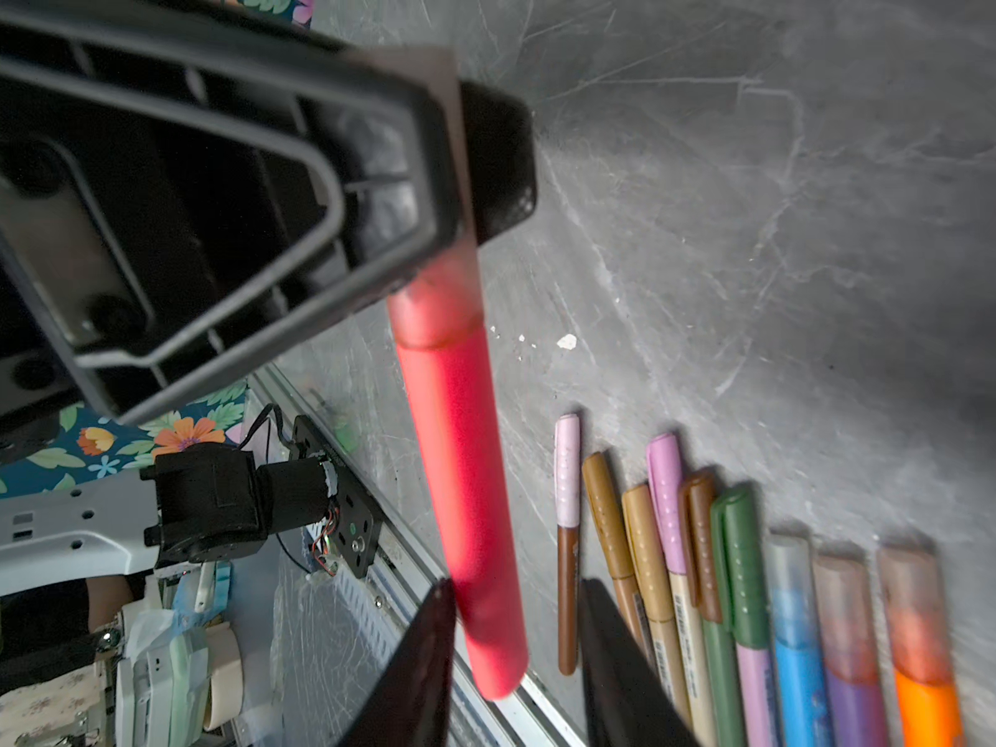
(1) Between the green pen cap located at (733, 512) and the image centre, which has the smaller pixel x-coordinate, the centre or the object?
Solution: the centre
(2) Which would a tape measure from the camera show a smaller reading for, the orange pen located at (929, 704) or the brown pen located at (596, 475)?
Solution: the orange pen
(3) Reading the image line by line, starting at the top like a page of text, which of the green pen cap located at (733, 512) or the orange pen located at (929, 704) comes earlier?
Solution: the green pen cap
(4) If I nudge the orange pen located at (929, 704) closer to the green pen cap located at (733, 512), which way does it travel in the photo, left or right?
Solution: left
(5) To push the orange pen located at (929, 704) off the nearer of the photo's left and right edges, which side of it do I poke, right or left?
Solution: left
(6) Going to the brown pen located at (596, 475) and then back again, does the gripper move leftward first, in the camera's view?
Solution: no
